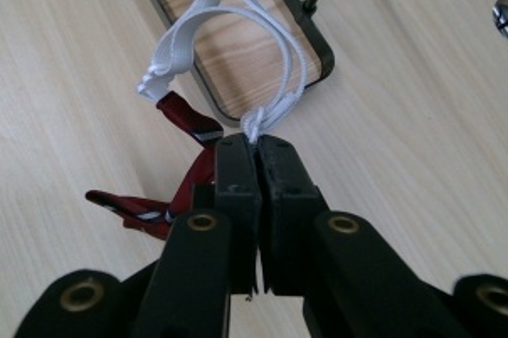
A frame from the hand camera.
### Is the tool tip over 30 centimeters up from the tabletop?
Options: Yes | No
No

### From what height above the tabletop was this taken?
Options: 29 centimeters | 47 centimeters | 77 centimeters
29 centimeters

